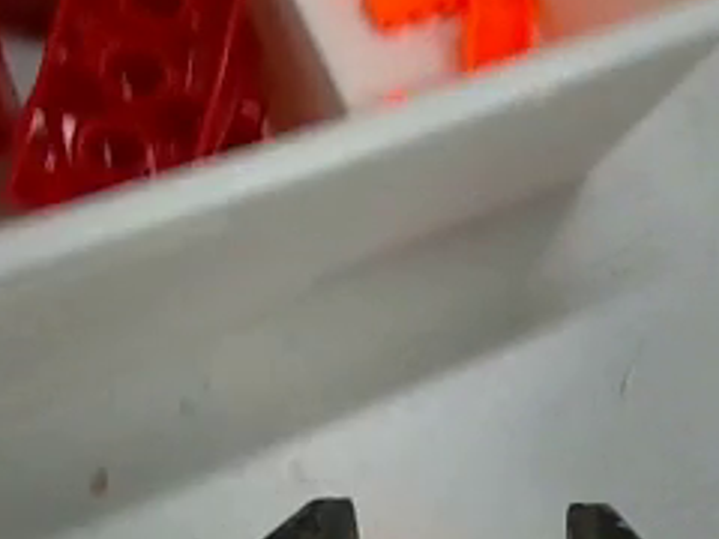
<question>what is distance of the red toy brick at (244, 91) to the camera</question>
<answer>Around 230 millimetres.</answer>
